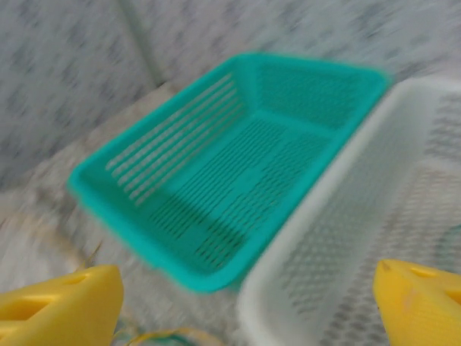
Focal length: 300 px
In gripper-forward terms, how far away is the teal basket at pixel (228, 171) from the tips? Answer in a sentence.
The remaining forward travel before the fingers are even with the teal basket at pixel (228, 171) is 33.4 cm.
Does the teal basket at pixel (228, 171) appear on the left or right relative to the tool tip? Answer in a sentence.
To bring the tool in line with the teal basket at pixel (228, 171), nudge it left.
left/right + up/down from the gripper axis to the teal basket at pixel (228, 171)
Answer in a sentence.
The in-plane displacement from the gripper axis to the teal basket at pixel (228, 171) amounts to 2.4 cm left and 13.1 cm down.
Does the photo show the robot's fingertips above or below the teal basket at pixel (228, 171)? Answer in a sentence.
In the photo, the robot's fingertips are below the teal basket at pixel (228, 171).
